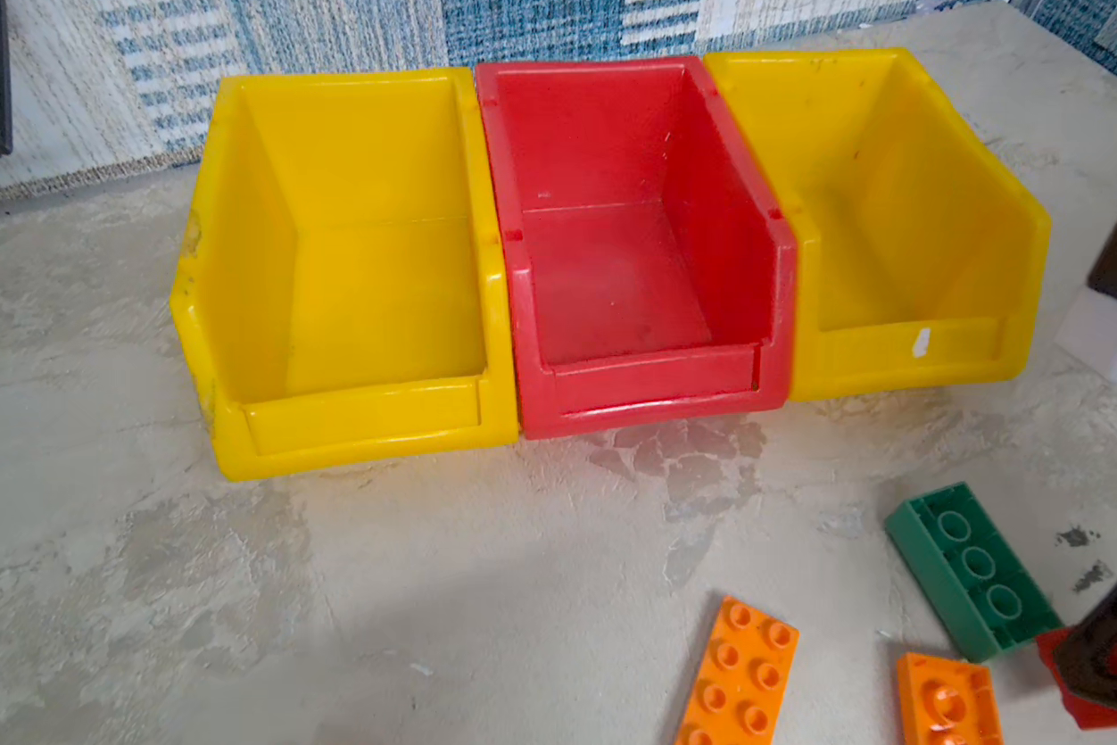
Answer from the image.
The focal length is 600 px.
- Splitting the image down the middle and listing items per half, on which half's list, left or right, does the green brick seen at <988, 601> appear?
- right
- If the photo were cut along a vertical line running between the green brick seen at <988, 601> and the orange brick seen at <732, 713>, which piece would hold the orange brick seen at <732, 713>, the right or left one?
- left
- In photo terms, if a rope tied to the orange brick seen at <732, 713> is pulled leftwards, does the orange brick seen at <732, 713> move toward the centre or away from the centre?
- toward the centre
